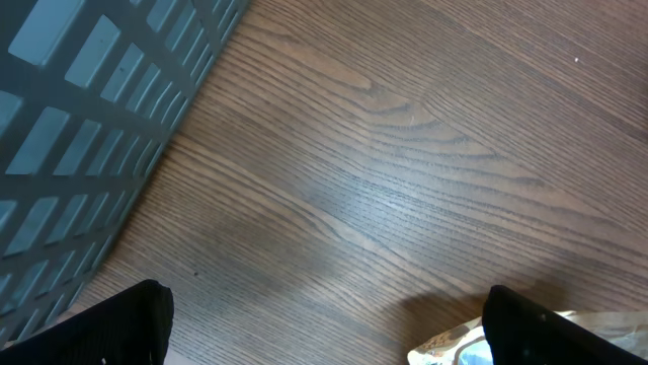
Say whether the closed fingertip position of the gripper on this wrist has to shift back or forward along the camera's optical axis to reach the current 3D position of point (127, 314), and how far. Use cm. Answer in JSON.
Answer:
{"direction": "back", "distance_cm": 1.7}

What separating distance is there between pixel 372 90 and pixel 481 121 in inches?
4.17

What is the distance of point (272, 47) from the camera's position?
0.287 m

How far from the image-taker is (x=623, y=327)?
1.014 ft

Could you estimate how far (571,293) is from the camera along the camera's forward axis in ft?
1.003

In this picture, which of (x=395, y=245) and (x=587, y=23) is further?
(x=587, y=23)

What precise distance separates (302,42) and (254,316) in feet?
0.793

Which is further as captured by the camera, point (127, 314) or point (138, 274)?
point (138, 274)

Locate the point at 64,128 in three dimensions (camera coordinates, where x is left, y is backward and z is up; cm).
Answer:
(10.4, -12.9, 2.2)

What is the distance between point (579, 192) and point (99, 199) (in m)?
0.394

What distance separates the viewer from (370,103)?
294 mm

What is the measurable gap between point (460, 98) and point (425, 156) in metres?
0.063

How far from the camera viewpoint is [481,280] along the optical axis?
0.298 metres

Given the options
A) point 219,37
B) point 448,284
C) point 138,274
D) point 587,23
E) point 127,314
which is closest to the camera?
point 127,314

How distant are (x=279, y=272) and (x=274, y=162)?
9.4 centimetres

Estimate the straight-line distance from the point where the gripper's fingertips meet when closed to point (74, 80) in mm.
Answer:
119

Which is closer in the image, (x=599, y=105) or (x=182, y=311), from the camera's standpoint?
(x=182, y=311)

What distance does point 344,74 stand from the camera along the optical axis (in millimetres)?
292

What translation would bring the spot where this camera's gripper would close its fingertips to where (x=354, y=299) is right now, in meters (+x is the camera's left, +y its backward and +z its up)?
(-0.027, -0.192, -0.067)

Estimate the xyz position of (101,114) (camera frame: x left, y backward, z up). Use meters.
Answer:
(0.103, -0.149, 0.032)

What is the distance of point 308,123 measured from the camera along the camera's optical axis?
0.945 ft

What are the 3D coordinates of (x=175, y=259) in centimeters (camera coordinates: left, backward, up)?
(12.6, -27.5, -6.3)

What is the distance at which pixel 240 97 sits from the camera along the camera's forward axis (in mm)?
283

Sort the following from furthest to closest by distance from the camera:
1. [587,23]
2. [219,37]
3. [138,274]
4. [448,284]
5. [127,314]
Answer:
[587,23], [448,284], [138,274], [219,37], [127,314]

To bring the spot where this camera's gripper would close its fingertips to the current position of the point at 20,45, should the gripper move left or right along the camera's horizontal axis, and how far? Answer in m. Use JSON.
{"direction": "left", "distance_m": 0.086}

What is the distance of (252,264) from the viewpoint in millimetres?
280

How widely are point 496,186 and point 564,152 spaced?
7.6cm
